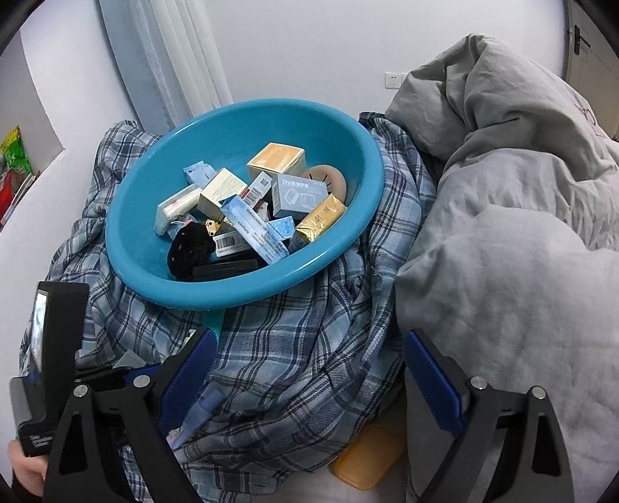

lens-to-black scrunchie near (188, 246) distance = 9.4 inches
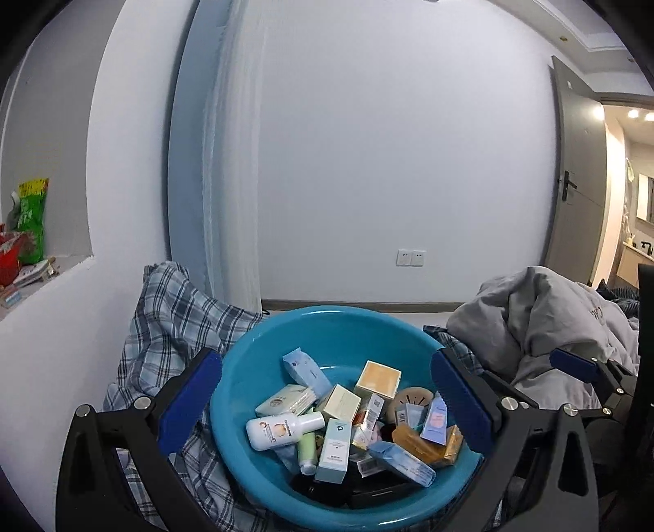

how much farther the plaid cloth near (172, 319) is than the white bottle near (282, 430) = 4.6 inches
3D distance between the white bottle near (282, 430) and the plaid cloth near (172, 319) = 10.0 inches
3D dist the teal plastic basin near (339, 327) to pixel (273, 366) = 5.0 inches
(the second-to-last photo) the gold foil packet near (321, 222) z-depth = 8.4 inches
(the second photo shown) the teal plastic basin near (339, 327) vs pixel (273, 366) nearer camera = Pixel (273, 366)
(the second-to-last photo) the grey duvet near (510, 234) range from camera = 3.7 inches
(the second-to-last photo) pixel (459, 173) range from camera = 7.2 inches
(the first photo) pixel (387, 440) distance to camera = 6.0 inches
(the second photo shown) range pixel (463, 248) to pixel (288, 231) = 40.7 inches
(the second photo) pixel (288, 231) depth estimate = 50.3 inches
